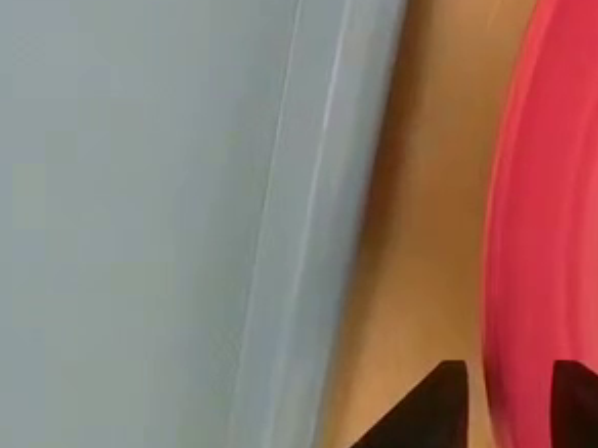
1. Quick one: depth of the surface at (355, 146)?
13.6 cm
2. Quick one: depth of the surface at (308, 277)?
14.3 cm
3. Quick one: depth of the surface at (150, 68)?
14.5 cm
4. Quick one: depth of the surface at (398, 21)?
13.1 cm
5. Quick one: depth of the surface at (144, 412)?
15.7 cm
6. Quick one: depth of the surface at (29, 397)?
16.3 cm
